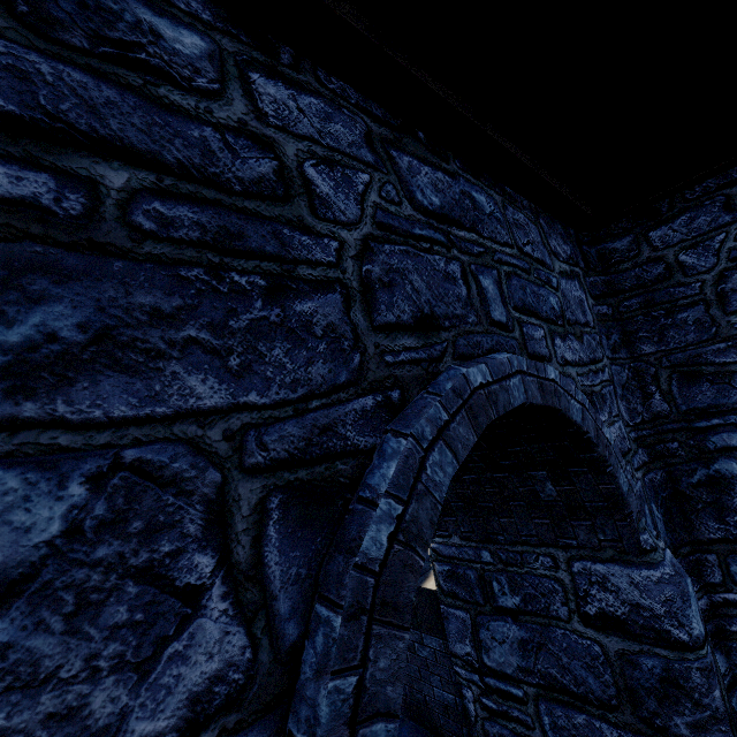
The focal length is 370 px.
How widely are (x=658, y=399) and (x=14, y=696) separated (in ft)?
16.3

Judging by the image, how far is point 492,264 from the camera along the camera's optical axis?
2.46 m

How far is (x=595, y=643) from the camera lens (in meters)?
3.09

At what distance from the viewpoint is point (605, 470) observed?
2.80 metres

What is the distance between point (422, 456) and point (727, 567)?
172 inches

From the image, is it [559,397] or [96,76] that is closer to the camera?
[96,76]

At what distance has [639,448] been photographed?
12.4 ft

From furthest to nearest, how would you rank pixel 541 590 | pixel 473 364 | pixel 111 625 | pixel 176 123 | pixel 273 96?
pixel 541 590 > pixel 473 364 > pixel 273 96 > pixel 176 123 > pixel 111 625

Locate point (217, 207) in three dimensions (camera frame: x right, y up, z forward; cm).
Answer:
(-48, 51, 117)

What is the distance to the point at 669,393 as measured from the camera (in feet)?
12.8

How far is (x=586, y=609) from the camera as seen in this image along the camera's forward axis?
3.13 meters

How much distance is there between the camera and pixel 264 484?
105cm

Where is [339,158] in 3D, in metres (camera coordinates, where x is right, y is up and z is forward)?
(-0.13, 0.94, 1.65)

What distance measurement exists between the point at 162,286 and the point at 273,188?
0.60 metres

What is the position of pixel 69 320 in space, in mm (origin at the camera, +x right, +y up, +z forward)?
(-685, 110, 845)

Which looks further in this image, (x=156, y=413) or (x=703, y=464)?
(x=703, y=464)

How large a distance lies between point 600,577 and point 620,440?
3.91 ft

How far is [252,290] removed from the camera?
1.19 m

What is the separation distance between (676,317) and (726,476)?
1.65 meters

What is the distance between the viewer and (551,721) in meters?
3.39

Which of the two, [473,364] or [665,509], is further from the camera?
[665,509]

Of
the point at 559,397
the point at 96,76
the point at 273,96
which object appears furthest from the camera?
the point at 559,397

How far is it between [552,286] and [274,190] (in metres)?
2.67
